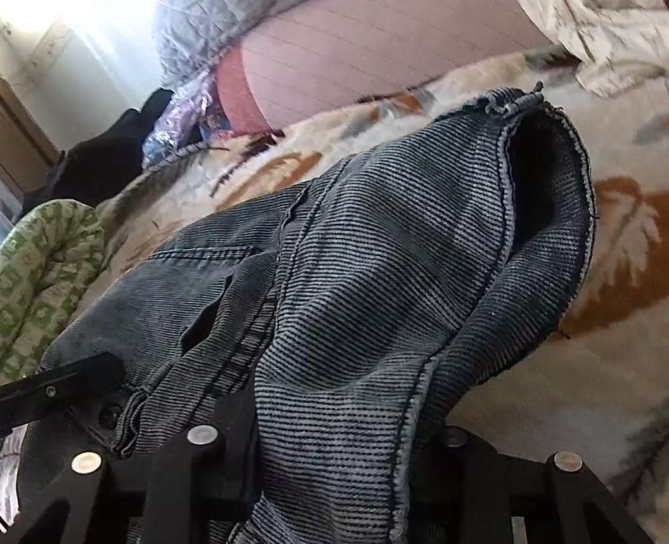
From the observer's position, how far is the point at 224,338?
0.442ft

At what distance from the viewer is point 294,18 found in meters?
0.489

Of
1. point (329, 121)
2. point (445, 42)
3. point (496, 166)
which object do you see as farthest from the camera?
point (329, 121)

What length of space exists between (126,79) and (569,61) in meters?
1.082

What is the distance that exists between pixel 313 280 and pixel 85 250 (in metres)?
0.605

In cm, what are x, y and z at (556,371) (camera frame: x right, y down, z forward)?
(11.2, 5.1, 16.9)

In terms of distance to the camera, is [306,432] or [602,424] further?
[602,424]

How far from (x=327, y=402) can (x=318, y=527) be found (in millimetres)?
27

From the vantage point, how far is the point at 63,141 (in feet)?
3.532

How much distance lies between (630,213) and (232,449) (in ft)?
0.850

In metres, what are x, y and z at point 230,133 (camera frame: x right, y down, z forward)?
(-0.183, -0.243, 0.638)

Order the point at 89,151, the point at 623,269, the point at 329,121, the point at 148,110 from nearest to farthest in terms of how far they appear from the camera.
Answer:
the point at 623,269
the point at 329,121
the point at 89,151
the point at 148,110

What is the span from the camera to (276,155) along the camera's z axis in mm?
531

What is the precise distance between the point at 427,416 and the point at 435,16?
1.664 ft

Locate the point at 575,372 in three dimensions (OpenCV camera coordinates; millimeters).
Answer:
(121, 51, 163)

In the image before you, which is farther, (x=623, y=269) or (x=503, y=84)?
(x=503, y=84)

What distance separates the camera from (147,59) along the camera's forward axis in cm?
84.6

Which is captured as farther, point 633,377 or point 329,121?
point 329,121

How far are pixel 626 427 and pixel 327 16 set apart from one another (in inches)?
22.36

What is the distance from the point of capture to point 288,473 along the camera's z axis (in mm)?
72

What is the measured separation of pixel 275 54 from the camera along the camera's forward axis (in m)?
0.522

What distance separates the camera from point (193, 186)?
1.950 feet

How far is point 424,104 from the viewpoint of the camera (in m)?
0.428
